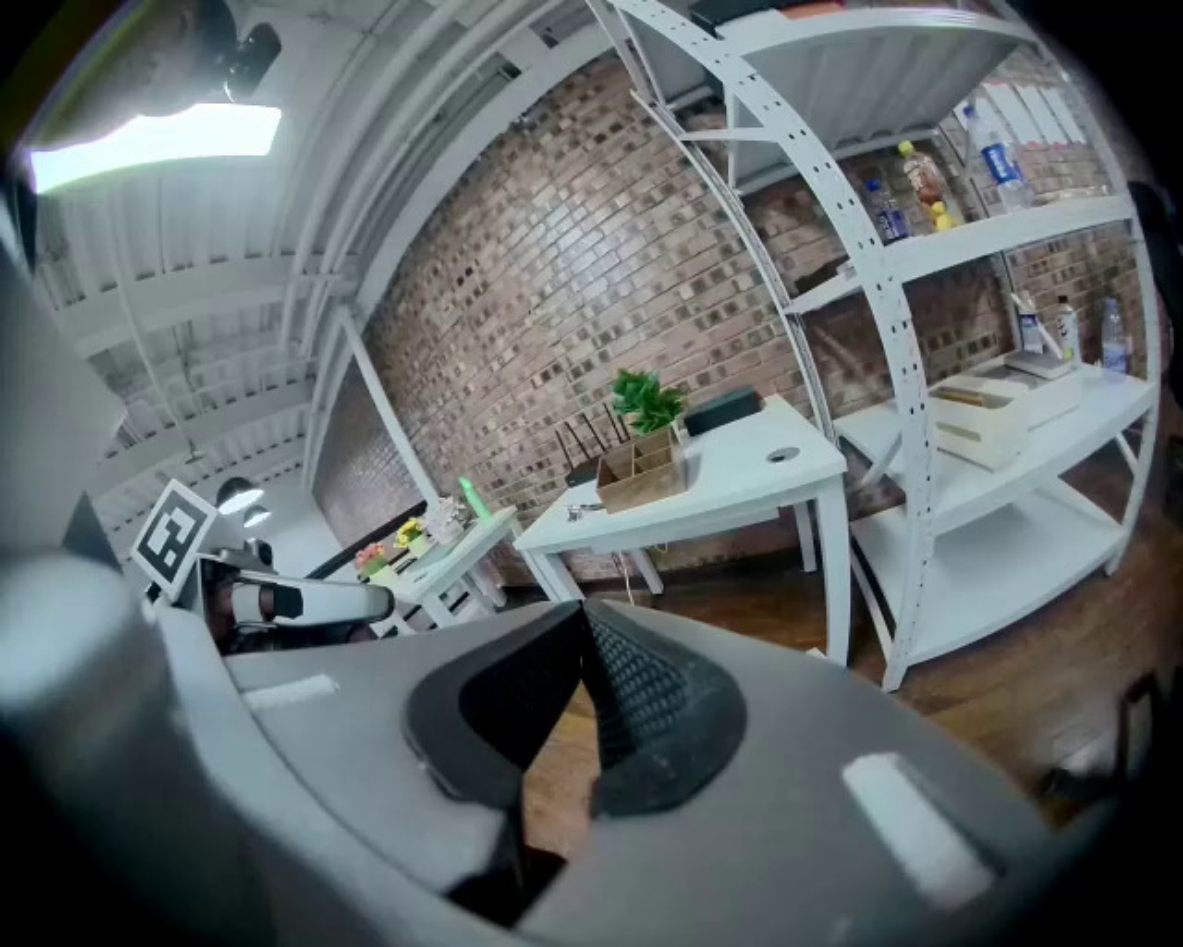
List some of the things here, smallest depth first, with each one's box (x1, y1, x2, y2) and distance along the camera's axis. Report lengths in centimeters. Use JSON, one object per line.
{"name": "wooden compartment box", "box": [597, 427, 688, 514], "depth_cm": 62.2}
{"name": "green potted plant", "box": [612, 370, 684, 435], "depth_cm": 75.3}
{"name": "black box", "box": [684, 387, 762, 437], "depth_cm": 76.3}

